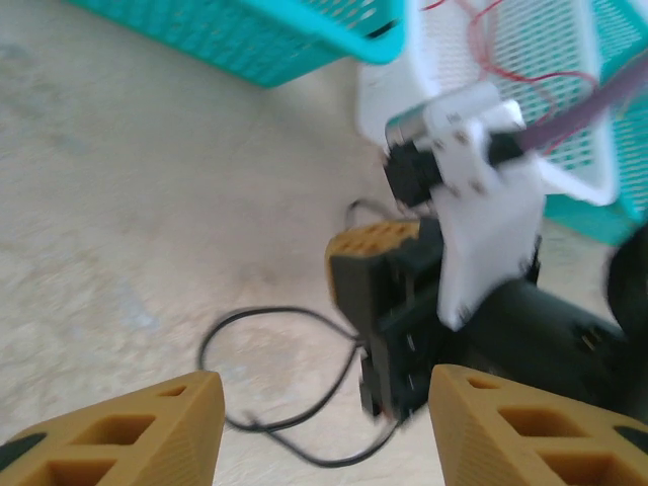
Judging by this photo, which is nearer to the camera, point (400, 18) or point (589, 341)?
point (589, 341)

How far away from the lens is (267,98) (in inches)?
11.68

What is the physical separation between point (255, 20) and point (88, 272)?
0.524 ft

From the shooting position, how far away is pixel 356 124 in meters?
0.341

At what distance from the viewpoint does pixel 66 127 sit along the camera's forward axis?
21.8cm

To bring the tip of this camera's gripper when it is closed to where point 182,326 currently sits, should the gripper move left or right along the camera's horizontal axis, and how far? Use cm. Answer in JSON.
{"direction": "left", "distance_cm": 8.1}

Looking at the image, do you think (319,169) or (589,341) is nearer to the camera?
(589,341)

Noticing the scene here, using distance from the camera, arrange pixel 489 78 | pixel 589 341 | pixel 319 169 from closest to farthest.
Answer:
pixel 589 341 → pixel 319 169 → pixel 489 78

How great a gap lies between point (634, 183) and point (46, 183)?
0.705 m

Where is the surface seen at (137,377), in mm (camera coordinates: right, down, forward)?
(-98, 73, 211)

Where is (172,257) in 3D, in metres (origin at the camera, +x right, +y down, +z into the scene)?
(-0.088, 0.010, 0.234)

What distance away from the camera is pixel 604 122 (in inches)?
14.99

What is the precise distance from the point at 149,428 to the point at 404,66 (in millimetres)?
250

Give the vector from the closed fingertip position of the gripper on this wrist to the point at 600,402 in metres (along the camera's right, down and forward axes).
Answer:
(0.072, 0.008, 0.008)

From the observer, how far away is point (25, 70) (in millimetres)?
213

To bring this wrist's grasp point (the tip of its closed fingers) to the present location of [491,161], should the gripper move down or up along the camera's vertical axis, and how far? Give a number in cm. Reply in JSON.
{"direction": "up", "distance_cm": 5.7}

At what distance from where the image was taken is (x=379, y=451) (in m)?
0.284

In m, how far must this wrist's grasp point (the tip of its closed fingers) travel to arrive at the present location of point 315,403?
0.187

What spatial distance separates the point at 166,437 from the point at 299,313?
0.210 meters

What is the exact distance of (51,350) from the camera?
19.3 centimetres

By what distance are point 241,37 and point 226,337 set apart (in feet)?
0.582

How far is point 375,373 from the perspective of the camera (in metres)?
0.160

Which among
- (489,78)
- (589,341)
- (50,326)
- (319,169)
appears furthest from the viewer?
(489,78)

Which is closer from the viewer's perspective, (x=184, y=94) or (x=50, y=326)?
(x=50, y=326)

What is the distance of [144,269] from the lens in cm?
22.4

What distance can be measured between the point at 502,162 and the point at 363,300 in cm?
9.6

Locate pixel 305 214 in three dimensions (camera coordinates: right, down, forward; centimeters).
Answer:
(-1.1, -1.9, 29.3)
